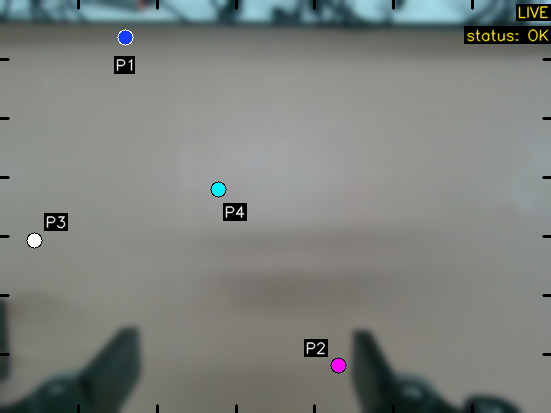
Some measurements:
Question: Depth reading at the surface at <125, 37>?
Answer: 0.563 m.

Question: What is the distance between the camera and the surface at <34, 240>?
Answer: 0.573 m from the camera.

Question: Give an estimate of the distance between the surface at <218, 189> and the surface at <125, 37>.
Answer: ~0.281 m

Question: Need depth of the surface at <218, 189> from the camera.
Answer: It's 0.572 m away.

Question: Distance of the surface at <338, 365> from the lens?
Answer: Its depth is about 0.583 m.

